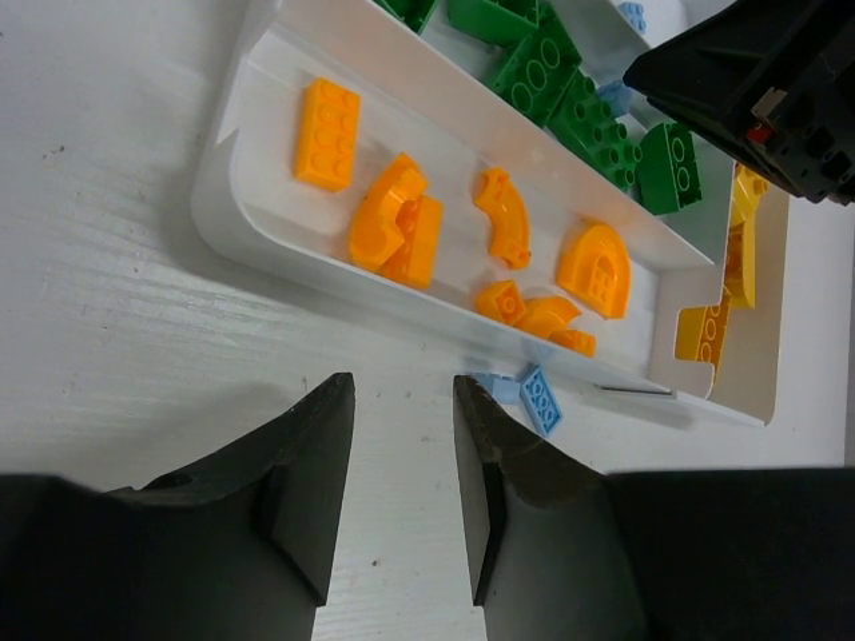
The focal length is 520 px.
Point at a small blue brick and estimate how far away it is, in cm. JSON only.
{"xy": [539, 399], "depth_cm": 24.4}
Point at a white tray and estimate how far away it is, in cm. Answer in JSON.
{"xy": [414, 107], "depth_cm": 19.6}
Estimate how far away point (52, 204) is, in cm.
13.1
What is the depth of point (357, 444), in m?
0.187
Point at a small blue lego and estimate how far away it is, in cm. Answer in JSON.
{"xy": [616, 92], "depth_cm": 26.0}
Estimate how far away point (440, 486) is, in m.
0.211
